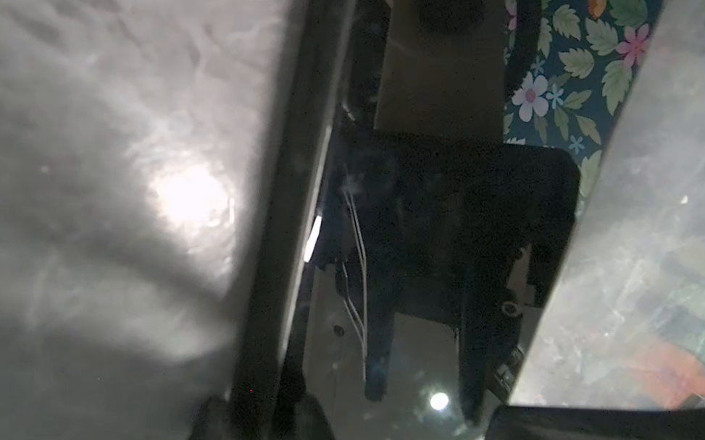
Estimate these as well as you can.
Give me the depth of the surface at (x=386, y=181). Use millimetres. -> Approx. 92 mm
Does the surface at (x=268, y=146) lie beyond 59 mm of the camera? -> Yes
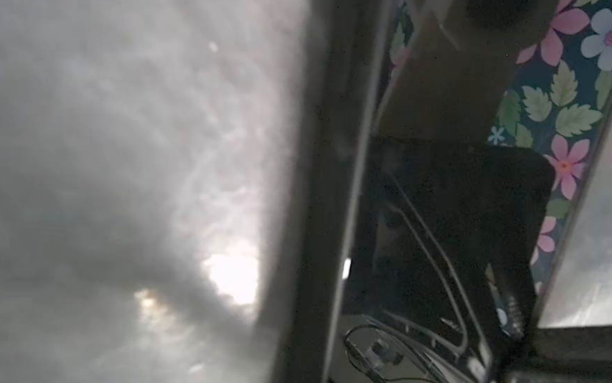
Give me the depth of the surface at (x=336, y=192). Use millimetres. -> Approx. 74 mm
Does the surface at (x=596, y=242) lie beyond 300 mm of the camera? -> No
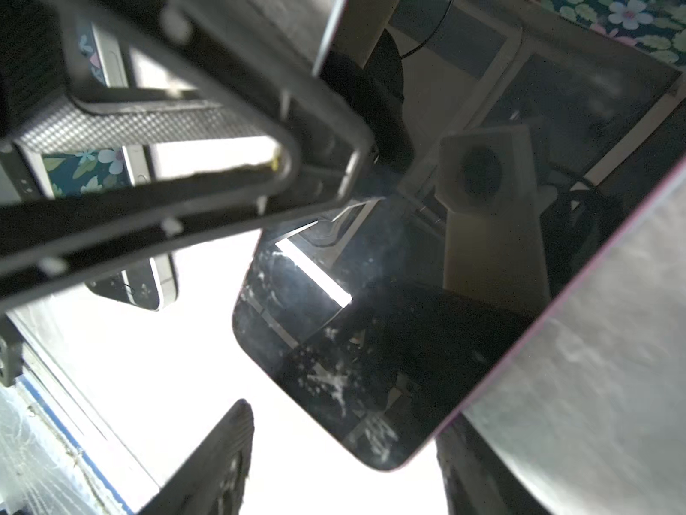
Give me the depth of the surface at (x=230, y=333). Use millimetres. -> Approx. 129 mm
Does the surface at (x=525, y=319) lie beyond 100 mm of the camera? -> No
